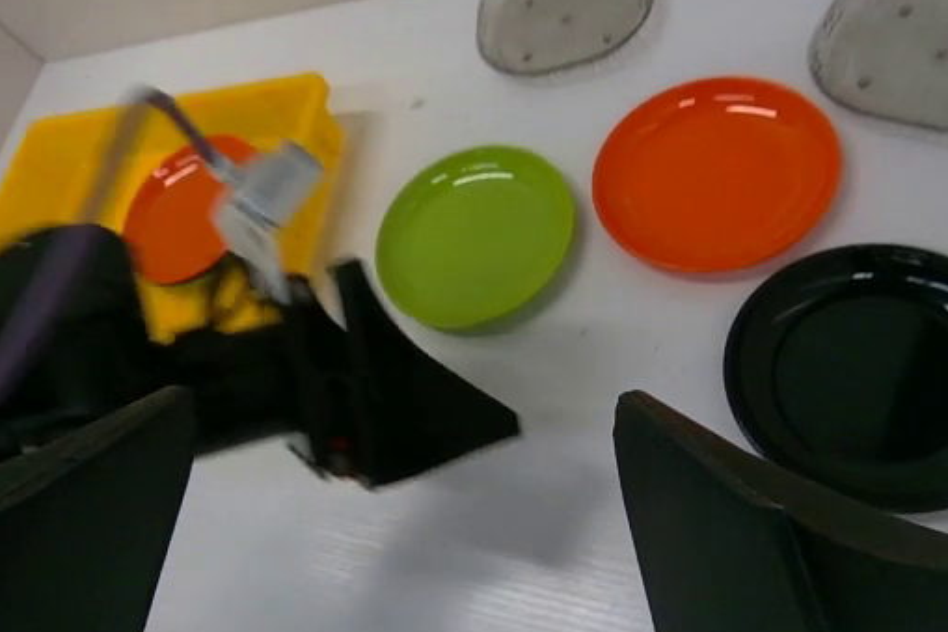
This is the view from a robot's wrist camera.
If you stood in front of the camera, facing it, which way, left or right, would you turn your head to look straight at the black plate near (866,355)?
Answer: left
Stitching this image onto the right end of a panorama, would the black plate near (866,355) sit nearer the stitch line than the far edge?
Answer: no
